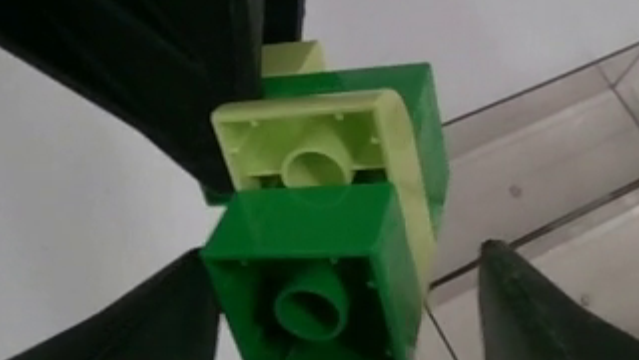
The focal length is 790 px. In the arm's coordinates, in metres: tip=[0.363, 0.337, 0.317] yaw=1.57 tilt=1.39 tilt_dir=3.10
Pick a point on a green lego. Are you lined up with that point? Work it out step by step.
Green lego: pixel (314, 275)
Spot straight below the gripper: (349, 261)
Error right in the picture ~ -0.009 m
Error up in the picture ~ -0.009 m
Picture right, in the arm's axes = (cos(yaw), sin(yaw)) = (cos(1.57), sin(1.57)) = (0.001, 1.000)
Picture up, in the arm's axes = (-sin(yaw), cos(yaw)) = (-1.000, 0.001)
Move = error right * picture right + error up * picture up = -0.009 * (0.001, 1.000) + (-0.009) * (-1.000, 0.001) = (0.009, -0.009) m
Goal = tip + move = (0.363, 0.337) + (0.009, -0.009) = (0.372, 0.328) m
Distance to move = sqrt(0.009**2 + (-0.009)**2) = 0.013 m
Lined up (within 0.02 m)? 0.013 < 0.02, so yes
